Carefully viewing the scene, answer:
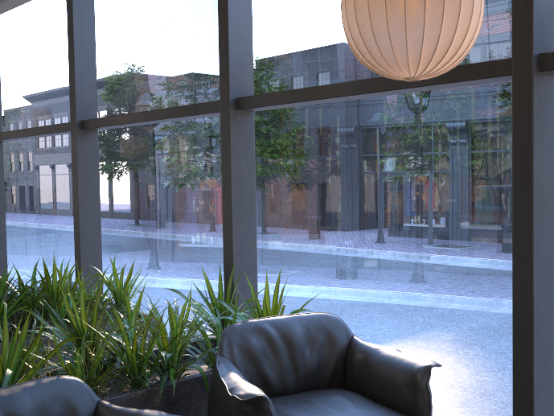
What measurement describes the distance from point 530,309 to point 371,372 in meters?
0.85

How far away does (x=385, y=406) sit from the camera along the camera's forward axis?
3333 mm

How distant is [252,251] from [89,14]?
2794mm

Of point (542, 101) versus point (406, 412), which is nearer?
point (542, 101)

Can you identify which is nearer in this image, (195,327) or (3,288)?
(195,327)

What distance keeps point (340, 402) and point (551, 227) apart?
126 centimetres

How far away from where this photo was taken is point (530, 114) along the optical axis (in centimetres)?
298

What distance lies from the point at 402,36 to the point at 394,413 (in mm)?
1809

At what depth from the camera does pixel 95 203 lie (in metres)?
6.17

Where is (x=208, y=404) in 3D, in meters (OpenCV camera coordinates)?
(-0.32, 0.93, 3.38)

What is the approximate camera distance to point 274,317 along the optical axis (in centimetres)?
365

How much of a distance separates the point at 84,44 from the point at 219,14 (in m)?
2.00

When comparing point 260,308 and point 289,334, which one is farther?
point 260,308

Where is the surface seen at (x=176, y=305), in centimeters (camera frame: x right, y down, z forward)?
(-61, 60, 441)

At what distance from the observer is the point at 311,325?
3.67m

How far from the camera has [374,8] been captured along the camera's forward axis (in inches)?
85.5

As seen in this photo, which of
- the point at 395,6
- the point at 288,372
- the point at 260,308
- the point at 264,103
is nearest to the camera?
the point at 395,6

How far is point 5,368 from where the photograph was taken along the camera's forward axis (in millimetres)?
3074

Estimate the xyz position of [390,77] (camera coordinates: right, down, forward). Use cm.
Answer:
(38, -44, 237)

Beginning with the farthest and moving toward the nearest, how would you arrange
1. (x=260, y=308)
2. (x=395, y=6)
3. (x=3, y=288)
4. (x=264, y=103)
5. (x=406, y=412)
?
(x=3, y=288) → (x=264, y=103) → (x=260, y=308) → (x=406, y=412) → (x=395, y=6)

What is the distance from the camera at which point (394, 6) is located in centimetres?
214

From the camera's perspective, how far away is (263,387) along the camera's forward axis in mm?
3523

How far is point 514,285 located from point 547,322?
0.77ft
